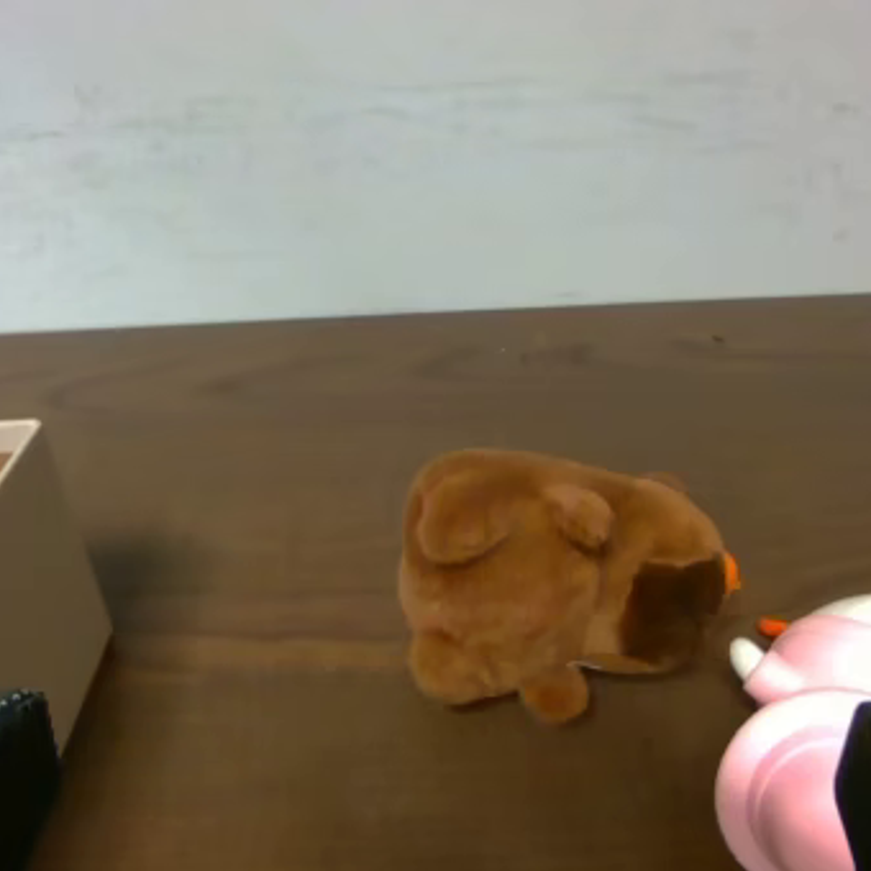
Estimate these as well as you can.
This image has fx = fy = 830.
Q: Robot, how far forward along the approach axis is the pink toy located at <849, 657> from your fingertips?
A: Around 14 centimetres
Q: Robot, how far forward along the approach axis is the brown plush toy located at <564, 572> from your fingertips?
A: Around 16 centimetres
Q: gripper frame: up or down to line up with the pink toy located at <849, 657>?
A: Down
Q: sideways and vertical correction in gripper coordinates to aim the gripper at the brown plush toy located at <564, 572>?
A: 4 centimetres right / 8 centimetres down
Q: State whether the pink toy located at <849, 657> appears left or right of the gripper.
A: Right
